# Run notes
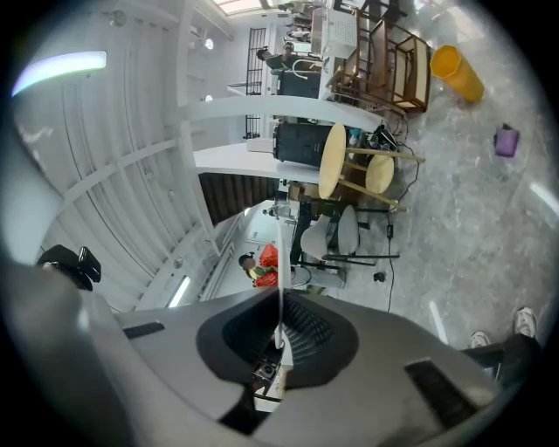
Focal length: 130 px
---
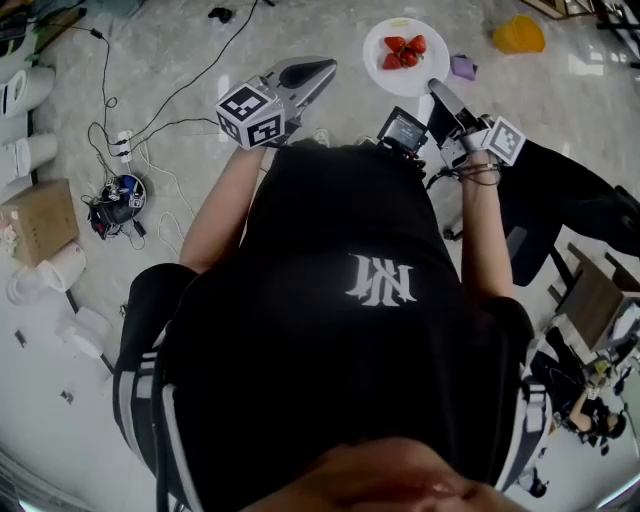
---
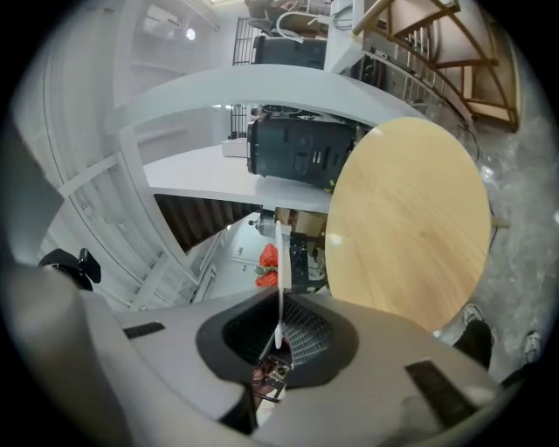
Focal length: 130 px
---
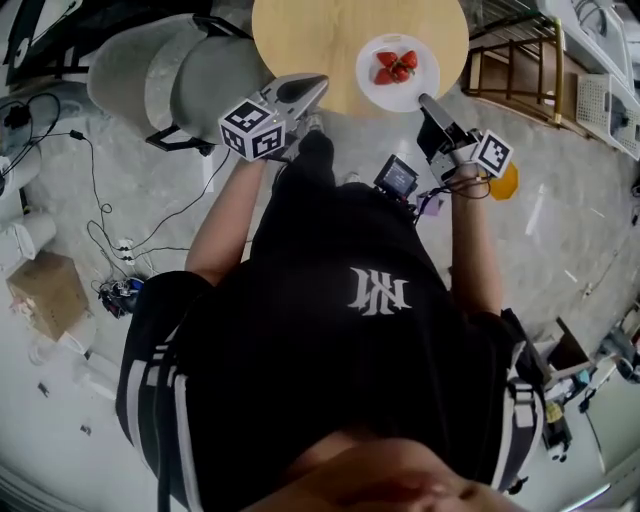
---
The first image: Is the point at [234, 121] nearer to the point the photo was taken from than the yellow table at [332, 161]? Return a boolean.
False
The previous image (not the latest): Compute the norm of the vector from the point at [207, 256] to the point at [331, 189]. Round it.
3.0 m
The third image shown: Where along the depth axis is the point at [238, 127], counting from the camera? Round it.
5.0 m
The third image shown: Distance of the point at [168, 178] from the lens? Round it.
1.4 m
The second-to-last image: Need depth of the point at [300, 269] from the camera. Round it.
0.9 m
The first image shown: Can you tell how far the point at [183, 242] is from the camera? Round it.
2.1 m
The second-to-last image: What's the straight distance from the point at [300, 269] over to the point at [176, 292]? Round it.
2.8 m
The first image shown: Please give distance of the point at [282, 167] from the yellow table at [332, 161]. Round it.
1.3 m
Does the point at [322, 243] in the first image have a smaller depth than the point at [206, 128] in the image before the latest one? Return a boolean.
True
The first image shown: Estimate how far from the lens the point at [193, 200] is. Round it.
2.1 m
